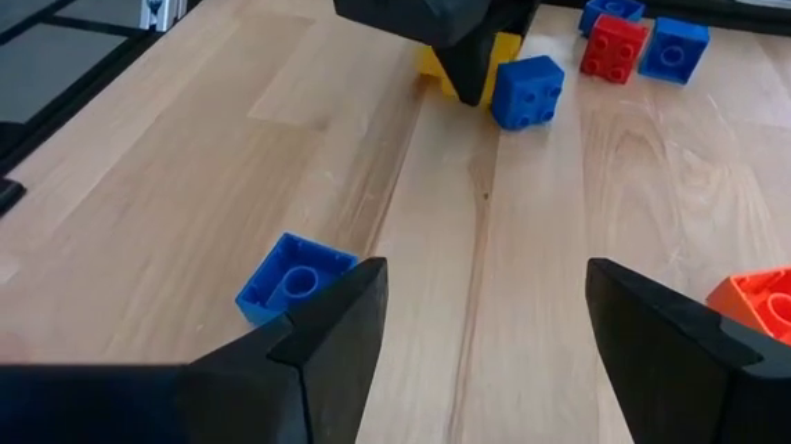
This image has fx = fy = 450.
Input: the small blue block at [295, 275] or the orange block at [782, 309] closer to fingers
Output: the small blue block
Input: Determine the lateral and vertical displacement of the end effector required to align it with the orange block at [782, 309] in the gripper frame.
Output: right by 0.117 m, down by 0.043 m
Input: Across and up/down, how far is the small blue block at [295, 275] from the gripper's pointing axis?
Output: left by 0.065 m, down by 0.029 m
